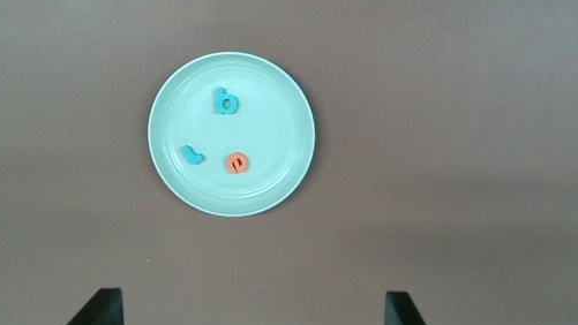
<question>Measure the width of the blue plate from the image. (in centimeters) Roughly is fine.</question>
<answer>About 20 cm</answer>
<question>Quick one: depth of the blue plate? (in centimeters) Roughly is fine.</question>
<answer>About 54 cm</answer>
